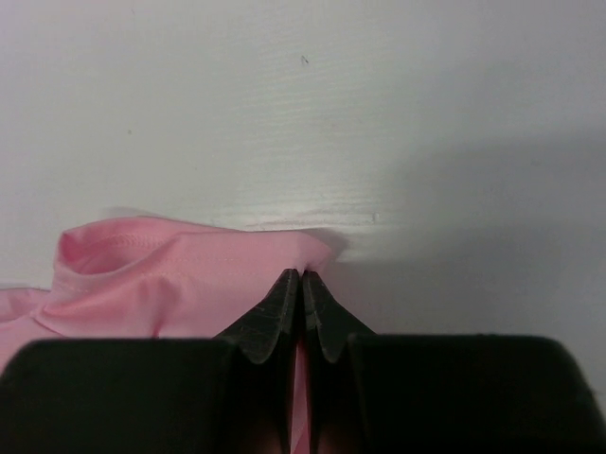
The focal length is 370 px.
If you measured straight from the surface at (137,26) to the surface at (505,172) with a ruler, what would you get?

18.6 cm

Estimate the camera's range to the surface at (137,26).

18.6 cm

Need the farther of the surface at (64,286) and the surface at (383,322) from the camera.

the surface at (64,286)

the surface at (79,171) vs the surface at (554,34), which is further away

the surface at (79,171)

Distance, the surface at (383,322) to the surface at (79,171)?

17.5 cm

